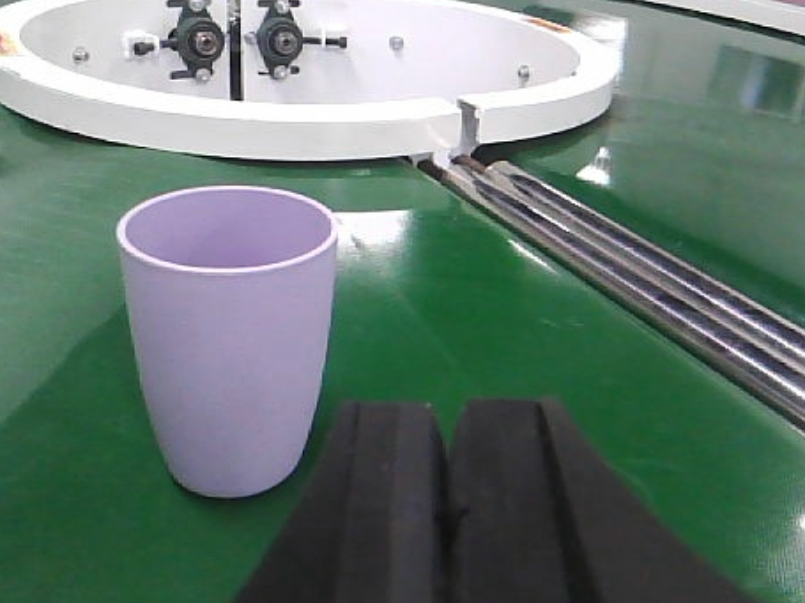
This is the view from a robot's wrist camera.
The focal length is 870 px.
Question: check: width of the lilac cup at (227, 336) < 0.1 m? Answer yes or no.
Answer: Yes

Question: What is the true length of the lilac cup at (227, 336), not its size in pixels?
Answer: ~0.119 m

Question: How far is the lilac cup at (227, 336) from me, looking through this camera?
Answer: ~0.295 m

